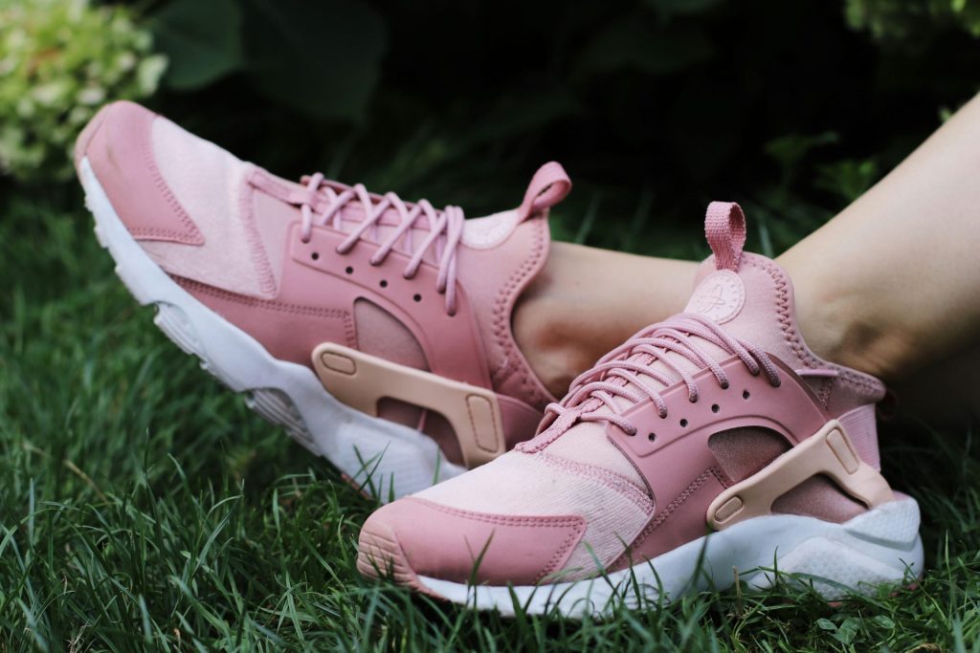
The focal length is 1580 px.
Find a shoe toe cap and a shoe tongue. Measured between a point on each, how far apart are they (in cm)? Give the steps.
Shoe toe cap: at (463, 544), depth ≈ 67.5 cm
Shoe tongue: at (720, 301), depth ≈ 74.4 cm
Offset across the image ≈ 15.9 cm
Depth offset = 74.4 - 67.5 = 6.9 cm
Straight-line distance = sqrt(offset across the image^2 + depth offset^2) = sqrt(15.9^2 + 6.9^2) = 17.3 cm
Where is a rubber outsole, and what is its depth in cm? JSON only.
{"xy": [699, 564], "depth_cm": 66.8}
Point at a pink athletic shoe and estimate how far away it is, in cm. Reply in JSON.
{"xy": [671, 469], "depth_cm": 71.1}
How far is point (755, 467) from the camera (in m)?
0.728
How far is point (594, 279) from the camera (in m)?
0.825
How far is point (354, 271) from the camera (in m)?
0.825
